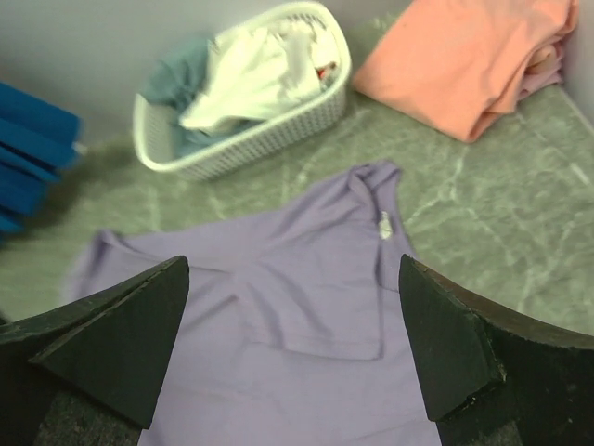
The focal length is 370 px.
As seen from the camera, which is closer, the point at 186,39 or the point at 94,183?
the point at 186,39

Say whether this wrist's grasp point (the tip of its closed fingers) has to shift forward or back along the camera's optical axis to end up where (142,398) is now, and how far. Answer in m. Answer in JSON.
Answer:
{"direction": "back", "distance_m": 0.040}

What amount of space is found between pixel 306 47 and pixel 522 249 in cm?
41.3

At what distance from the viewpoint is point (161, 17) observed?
0.583 meters

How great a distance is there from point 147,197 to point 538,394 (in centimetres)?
67.3

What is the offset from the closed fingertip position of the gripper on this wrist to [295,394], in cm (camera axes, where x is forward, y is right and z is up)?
(28.2, -0.5, -18.7)

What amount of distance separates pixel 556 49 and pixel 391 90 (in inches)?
8.47

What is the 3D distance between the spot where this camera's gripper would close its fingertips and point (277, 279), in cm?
35.8

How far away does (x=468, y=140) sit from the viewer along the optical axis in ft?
1.569

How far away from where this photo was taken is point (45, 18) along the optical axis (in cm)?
54.9

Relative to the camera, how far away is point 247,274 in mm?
517

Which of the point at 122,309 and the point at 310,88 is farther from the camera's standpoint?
the point at 310,88

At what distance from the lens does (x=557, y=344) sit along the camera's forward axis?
63mm

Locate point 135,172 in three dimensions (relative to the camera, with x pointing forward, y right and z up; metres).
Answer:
(0.685, -0.317, 0.092)

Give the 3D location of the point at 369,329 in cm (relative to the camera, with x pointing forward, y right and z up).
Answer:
(43.2, 7.7, -12.8)

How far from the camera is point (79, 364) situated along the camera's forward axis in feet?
0.259

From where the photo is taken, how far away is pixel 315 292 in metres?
0.475

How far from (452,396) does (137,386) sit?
0.289 ft

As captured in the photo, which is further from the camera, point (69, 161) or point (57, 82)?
point (57, 82)

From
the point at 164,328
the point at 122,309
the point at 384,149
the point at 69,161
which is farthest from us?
the point at 69,161

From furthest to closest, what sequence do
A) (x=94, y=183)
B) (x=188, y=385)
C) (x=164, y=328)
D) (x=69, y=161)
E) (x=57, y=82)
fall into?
1. (x=94, y=183)
2. (x=57, y=82)
3. (x=69, y=161)
4. (x=188, y=385)
5. (x=164, y=328)

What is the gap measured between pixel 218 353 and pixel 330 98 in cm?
37.6

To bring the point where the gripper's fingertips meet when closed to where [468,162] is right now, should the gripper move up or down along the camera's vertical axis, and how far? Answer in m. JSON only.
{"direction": "up", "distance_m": 0.097}

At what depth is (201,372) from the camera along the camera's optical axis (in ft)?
1.575

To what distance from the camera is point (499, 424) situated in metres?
0.073

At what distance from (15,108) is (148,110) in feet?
0.612

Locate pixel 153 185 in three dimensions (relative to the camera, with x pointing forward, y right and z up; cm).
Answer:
(65.5, -27.1, 6.5)
